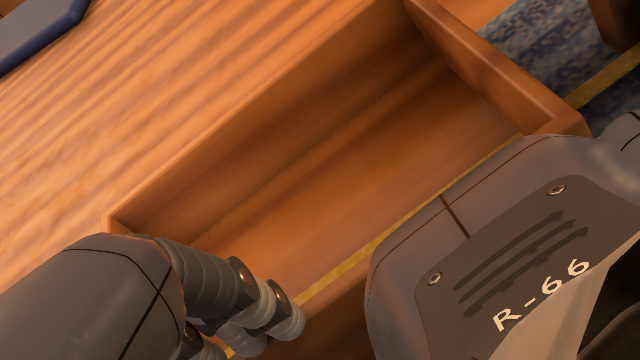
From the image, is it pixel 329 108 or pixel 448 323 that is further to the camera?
pixel 329 108

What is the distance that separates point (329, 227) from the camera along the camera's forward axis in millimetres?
318

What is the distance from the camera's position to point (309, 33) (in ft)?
1.569

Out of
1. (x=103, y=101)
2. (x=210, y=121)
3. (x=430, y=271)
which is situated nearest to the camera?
(x=430, y=271)

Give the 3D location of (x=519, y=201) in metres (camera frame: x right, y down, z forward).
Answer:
(0.034, 0.004, 0.103)

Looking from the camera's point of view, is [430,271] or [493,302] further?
[430,271]

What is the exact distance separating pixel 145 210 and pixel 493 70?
0.707 feet

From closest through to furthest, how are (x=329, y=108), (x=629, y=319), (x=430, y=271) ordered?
(x=629, y=319)
(x=430, y=271)
(x=329, y=108)

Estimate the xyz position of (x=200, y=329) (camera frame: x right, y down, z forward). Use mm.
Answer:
(-42, 52, 212)

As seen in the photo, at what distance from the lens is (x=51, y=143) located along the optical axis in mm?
665

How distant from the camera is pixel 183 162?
345 mm

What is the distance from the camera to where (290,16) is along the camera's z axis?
1.686 ft

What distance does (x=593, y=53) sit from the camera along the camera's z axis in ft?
0.947

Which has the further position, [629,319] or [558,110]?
[558,110]

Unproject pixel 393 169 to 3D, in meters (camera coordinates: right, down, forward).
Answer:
(0.038, -0.005, 0.316)

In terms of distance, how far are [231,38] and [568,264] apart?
51.3 cm

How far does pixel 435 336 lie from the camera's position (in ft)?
0.285

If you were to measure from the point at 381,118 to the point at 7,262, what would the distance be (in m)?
0.395

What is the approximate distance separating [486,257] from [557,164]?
2.7 centimetres

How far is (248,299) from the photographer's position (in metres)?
0.177

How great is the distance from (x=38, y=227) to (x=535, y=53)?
0.456 m

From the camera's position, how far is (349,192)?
1.066ft

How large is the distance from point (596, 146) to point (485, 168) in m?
0.024
